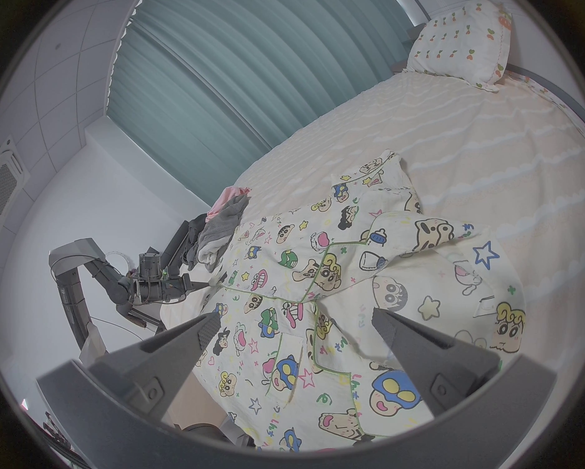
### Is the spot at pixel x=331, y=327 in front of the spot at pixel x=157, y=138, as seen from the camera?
yes

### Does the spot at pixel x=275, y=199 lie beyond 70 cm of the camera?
no

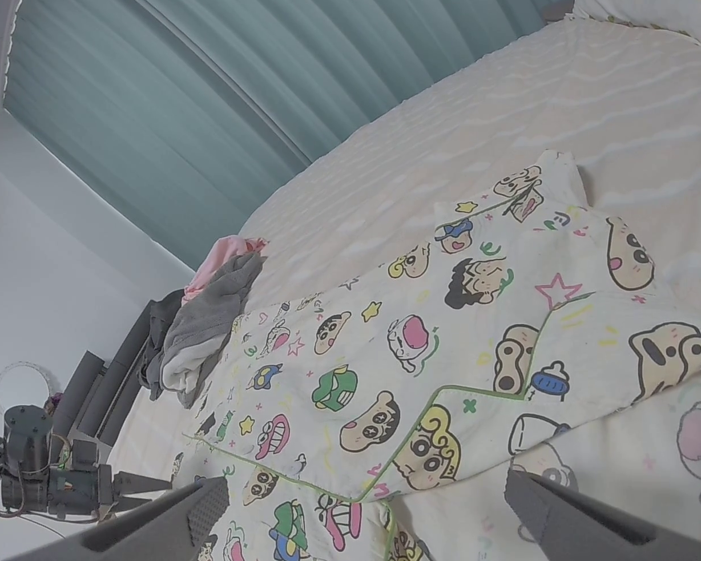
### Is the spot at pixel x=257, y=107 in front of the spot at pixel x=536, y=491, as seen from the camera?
no

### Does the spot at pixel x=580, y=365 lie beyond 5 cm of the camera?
yes

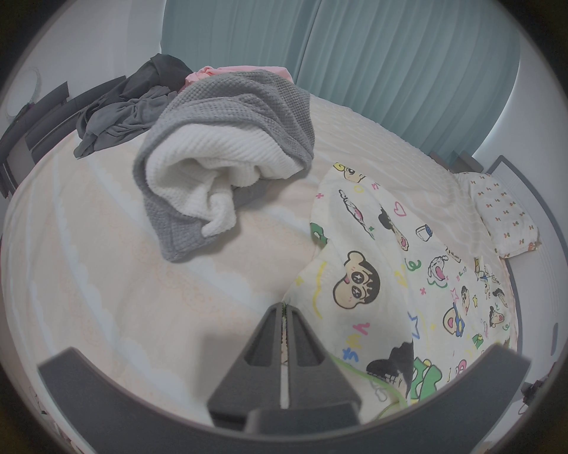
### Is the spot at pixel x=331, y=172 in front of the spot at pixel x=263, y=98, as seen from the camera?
no

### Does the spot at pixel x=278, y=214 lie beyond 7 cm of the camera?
yes

